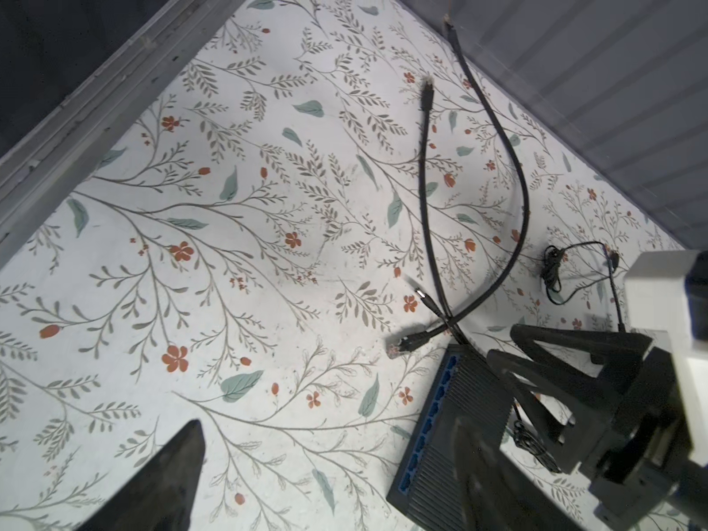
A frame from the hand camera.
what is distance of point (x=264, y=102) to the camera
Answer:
Around 11.1 inches.
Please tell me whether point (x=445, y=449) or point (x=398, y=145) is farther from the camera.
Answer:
Point (x=398, y=145) is farther.
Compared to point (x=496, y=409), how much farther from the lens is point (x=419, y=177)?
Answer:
Around 2.3 inches deeper.
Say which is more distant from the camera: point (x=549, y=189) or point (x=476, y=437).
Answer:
Point (x=549, y=189) lies farther out.
